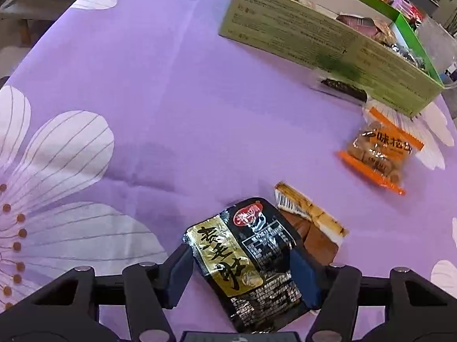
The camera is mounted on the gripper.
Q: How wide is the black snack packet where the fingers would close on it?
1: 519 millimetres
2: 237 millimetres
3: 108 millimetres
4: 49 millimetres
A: 4: 49 millimetres
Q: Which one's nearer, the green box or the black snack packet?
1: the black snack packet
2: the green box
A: 1: the black snack packet
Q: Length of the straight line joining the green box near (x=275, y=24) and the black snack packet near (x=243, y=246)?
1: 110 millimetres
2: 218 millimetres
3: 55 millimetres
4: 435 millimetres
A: 2: 218 millimetres
